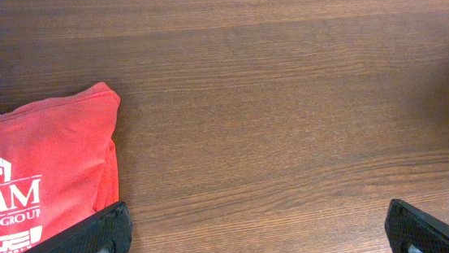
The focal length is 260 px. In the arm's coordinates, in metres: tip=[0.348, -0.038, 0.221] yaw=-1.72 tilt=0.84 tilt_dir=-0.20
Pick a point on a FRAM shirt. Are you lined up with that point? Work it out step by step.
FRAM shirt: at (58, 162)
Going straight down, the gripper lands at: (247, 223)
Gap right in the picture ≈ -0.204 m
Gap up in the picture ≈ 0.058 m
Picture right, in the arm's axes = (cos(yaw), sin(yaw)) = (cos(-1.72), sin(-1.72)) = (-0.149, -0.989)
Picture up, in the arm's axes = (-sin(yaw), cos(yaw)) = (0.989, -0.149)
Move = gap right × picture right + gap up × picture up = -0.204 × (-0.149, -0.989) + 0.058 × (0.989, -0.149) = (0.088, 0.193) m
New position = tip + move = (0.348, -0.038) + (0.088, 0.193) = (0.436, 0.155) m
Distance to move = √(0.088² + 0.193²) = 0.212 m
Lined up (within 0.02 m)? 0.212 ≥ 0.02, so no
